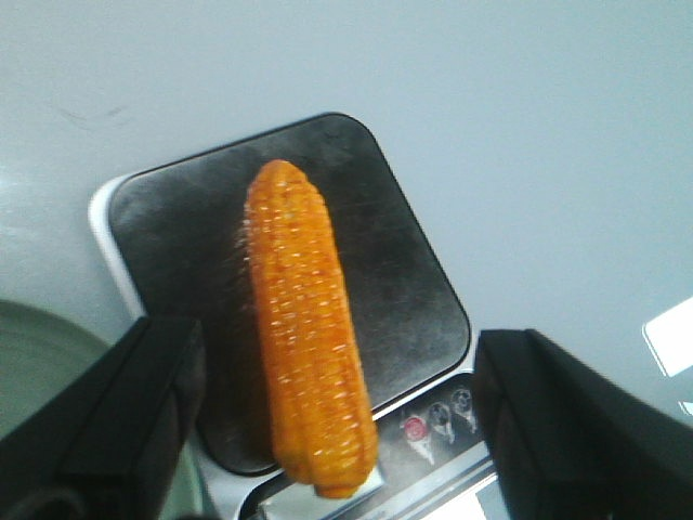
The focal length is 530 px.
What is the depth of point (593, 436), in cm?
8.0
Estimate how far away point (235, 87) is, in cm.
30.0
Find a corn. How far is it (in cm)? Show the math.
Pixel: (323, 427)
Edges: (289, 163), (332, 497)
Size in the image = sqrt((332 - 289)^2 + (497 - 163)^2) = 337 px
True size: about 13.1 cm
Distance = focal length * true size / size in the image = 530 * 13.1 / 337 = 20.6 cm
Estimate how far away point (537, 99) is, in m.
0.359
